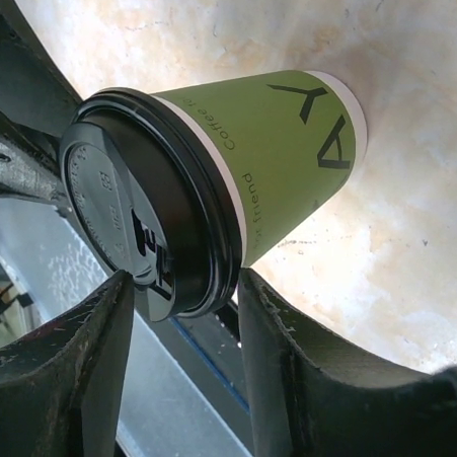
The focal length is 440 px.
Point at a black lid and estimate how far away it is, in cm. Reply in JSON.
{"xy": [141, 191], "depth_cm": 13.3}
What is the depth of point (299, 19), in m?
0.207
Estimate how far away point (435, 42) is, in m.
0.167
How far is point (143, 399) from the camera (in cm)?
59.6
